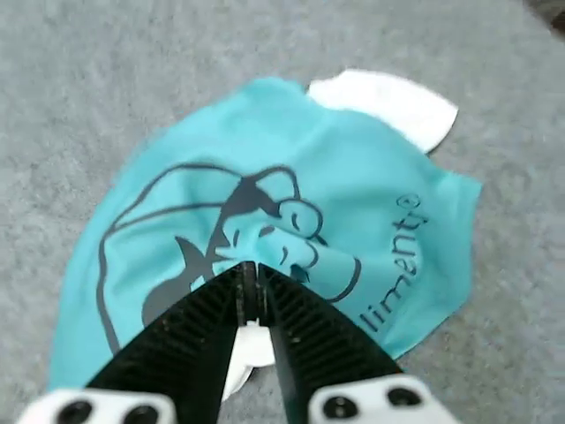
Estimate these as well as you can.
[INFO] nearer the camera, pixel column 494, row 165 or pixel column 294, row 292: pixel column 294, row 292
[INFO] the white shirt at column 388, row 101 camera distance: 0.243m
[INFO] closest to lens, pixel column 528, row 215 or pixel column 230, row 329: pixel column 230, row 329
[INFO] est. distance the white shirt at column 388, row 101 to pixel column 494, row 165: 0.075m
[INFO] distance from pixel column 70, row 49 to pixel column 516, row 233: 0.285m
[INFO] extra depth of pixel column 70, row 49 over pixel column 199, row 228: 0.045m
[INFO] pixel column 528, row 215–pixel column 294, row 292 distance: 0.197m
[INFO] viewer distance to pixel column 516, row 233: 0.240m
